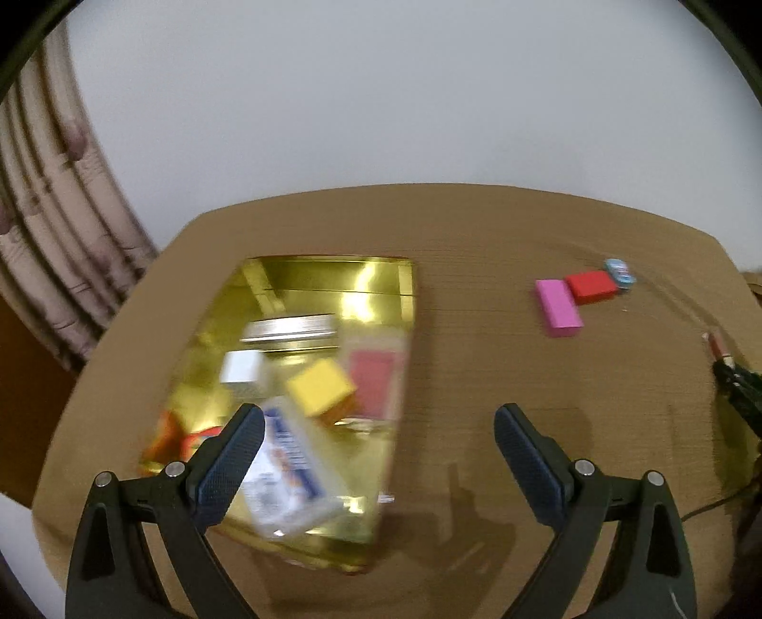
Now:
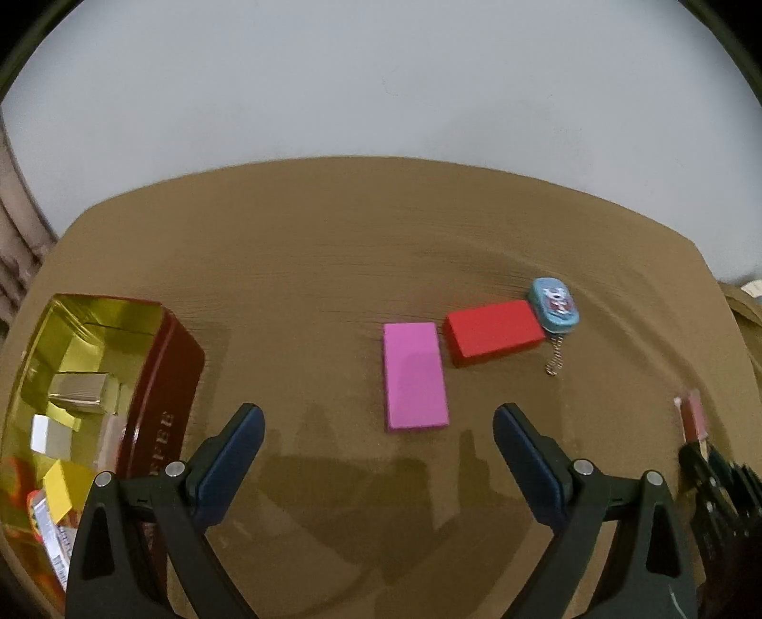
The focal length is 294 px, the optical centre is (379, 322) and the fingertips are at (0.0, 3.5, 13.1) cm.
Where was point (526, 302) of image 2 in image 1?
[603, 271]
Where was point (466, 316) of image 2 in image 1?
[576, 276]
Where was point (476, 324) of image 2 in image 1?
[583, 281]
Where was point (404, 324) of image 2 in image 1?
[544, 279]
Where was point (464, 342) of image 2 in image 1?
[580, 289]
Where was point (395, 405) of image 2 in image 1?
[556, 316]
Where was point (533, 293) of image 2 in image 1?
[606, 266]
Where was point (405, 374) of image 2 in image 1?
[553, 303]
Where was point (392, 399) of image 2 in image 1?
[553, 314]
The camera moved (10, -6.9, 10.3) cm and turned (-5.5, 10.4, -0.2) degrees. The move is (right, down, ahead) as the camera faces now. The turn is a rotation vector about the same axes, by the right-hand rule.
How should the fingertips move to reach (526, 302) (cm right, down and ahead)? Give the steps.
Match in image 1: (603, 271)
Lens distortion: too large to triangulate
Estimated depth ≈ 18.0 cm
Right of the camera ≈ 9.9 cm
Down from the camera ≈ -1.4 cm
From the fingertips = (right, down, depth) − fingertips = (9.9, -1.4, 18.0) − (0.0, 3.5, 13.1) = (9.9, -4.9, 4.9) cm
Between the fingers? no
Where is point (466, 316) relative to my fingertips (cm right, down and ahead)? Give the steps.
Match in image 1: (576, 276)
Lens distortion: too large to triangulate
Estimated depth ≈ 17.2 cm
Right of the camera ≈ 5.3 cm
Down from the camera ≈ -0.4 cm
From the fingertips = (right, down, depth) − fingertips = (5.3, -0.4, 17.2) − (0.0, 3.5, 13.1) = (5.3, -3.9, 4.1) cm
Between the fingers? no
